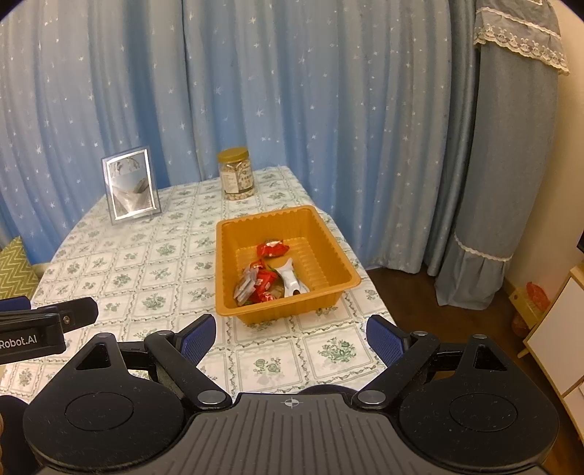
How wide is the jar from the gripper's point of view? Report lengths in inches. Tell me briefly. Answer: I'd estimate 3.7 inches.
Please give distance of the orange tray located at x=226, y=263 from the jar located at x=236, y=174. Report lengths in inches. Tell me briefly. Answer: approx 14.3 inches
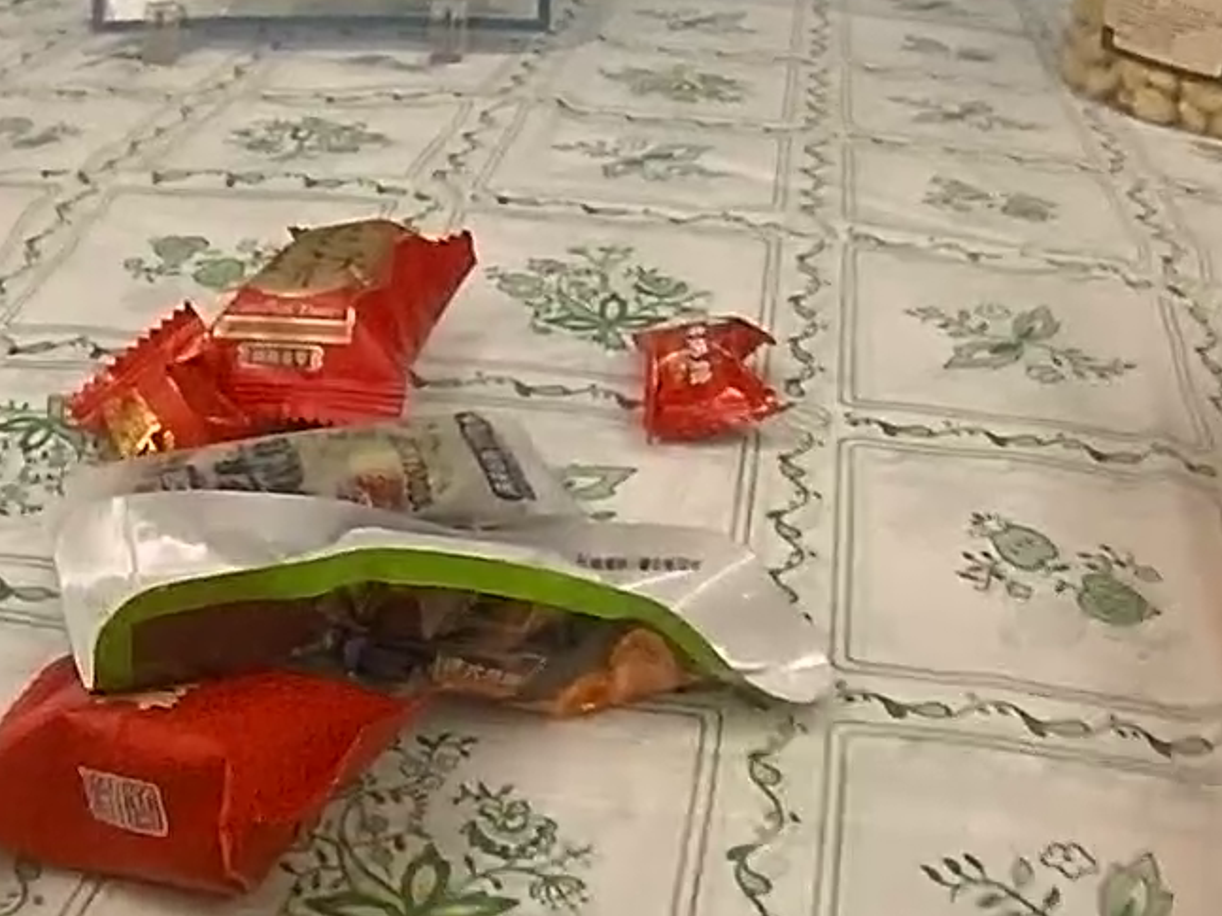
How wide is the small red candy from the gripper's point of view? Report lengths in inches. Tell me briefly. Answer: I'd estimate 1.0 inches.
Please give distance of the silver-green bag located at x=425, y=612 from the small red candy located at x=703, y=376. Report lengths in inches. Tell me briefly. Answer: approx 4.2 inches
